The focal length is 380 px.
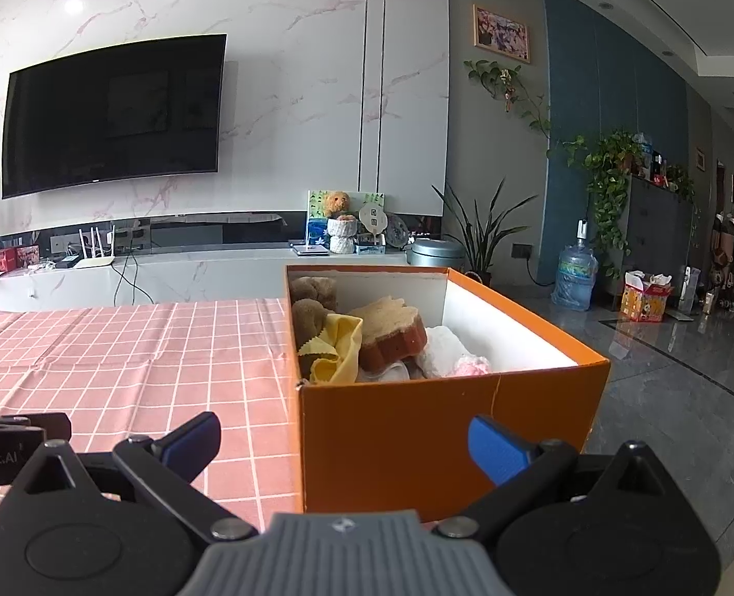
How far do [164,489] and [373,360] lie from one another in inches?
11.66

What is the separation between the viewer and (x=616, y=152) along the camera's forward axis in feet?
6.879

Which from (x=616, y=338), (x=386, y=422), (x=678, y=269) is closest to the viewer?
(x=386, y=422)

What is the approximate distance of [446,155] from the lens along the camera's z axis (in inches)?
78.75

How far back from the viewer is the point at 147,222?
1.644 meters

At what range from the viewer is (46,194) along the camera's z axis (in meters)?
1.415

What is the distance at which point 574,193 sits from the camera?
2.287 m

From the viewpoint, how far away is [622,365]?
4.837ft

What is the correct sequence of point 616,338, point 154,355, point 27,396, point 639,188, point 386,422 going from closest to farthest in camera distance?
point 386,422, point 27,396, point 154,355, point 616,338, point 639,188

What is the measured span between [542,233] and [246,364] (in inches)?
91.51

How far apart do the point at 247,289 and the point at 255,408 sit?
4.428ft

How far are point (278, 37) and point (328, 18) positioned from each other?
281 mm

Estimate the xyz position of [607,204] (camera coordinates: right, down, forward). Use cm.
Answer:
(161.9, -65.1, 219.6)

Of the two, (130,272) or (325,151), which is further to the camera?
(325,151)

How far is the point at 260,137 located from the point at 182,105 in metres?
0.417

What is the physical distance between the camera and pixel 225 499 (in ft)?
0.771

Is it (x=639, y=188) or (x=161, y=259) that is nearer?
(x=161, y=259)

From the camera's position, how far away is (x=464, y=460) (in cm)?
22.4

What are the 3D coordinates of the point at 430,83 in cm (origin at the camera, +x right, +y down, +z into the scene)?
(35.4, -116.9, 186.1)

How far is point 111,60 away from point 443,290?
1.867 m

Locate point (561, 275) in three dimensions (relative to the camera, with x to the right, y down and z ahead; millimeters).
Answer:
(1257, -165, 2291)

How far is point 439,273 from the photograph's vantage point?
0.492m

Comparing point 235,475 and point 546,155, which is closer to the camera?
point 235,475
